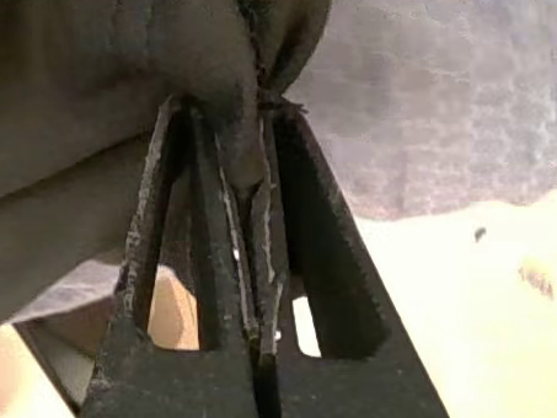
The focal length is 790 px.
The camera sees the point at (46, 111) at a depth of 0.143 m.
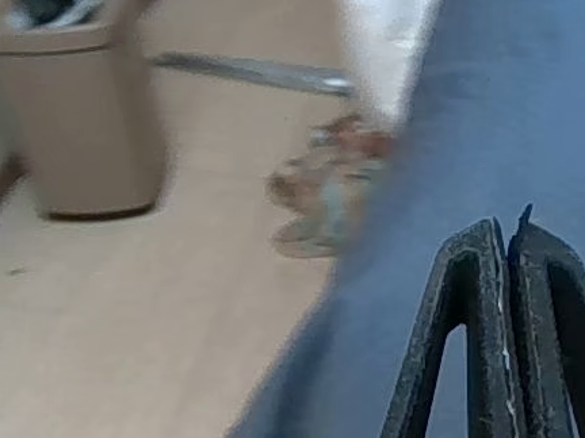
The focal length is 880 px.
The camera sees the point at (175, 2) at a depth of 1.867 m.
